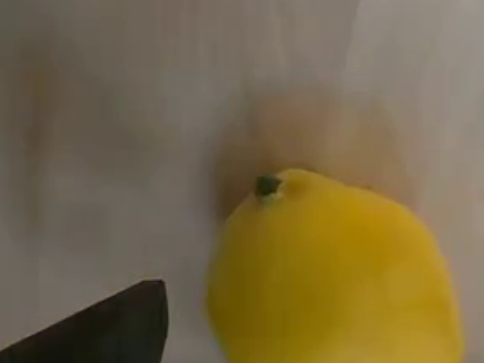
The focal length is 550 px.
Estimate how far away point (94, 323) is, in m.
0.083
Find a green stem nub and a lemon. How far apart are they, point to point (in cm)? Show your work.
Green stem nub: pixel (269, 182), depth ≈ 11.4 cm
Lemon: pixel (333, 303), depth ≈ 10.8 cm
Difference in the image plane ≈ 2.8 cm
Depth difference = 11.4 - 10.8 = 0.6 cm
Total distance = sqrt(difference in the image plane^2 + depth difference^2) = sqrt(2.8^2 + 0.6^2) = 2.9 cm
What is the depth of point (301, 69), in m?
0.124
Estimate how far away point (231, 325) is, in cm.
11.2
